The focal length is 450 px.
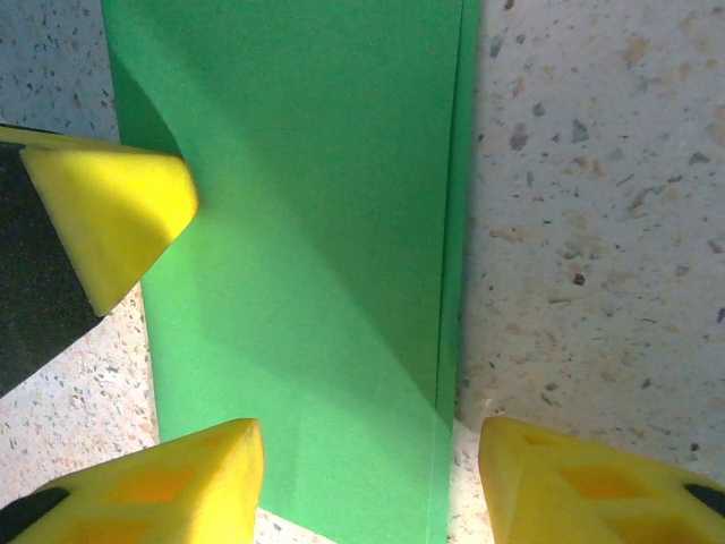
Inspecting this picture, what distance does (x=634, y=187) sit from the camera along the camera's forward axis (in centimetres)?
7.3

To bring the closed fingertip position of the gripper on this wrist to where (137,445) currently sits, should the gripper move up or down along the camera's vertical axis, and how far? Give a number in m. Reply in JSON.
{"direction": "down", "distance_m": 0.026}

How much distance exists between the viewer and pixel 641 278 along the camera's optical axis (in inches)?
2.97

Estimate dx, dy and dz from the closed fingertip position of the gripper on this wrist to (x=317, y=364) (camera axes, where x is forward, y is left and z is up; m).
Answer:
(0.019, 0.013, 0.013)

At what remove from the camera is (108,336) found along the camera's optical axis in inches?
5.95

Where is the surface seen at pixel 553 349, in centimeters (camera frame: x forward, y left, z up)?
(8.5, -3.6, -1.4)

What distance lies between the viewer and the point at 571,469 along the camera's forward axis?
0.069m

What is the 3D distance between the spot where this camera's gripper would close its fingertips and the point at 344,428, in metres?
0.021

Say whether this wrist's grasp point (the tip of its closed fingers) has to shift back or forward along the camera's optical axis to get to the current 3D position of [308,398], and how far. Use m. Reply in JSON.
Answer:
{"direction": "forward", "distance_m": 0.023}

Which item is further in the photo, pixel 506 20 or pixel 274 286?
pixel 274 286

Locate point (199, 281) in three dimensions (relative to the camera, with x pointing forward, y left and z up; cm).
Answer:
(12.4, 4.6, -0.1)

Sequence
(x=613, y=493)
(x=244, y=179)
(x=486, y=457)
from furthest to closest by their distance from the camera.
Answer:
1. (x=244, y=179)
2. (x=486, y=457)
3. (x=613, y=493)

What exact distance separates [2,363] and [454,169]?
9.2 cm

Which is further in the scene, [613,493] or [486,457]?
[486,457]

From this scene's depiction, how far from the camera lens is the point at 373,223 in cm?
9.6

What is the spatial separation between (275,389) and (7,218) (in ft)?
0.232

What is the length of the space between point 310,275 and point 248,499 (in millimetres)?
49

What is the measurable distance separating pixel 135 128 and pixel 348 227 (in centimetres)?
7.1

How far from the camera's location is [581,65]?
0.238 ft

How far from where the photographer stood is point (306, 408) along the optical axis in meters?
0.117

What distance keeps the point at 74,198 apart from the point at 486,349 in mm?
85

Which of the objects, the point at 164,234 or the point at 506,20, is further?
the point at 164,234

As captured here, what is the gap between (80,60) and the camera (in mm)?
126

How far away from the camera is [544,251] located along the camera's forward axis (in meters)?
0.082

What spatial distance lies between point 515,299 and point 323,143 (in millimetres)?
52

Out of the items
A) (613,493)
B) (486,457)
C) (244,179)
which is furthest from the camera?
(244,179)

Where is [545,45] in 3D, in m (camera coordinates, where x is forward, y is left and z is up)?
(0.074, -0.031, 0.039)
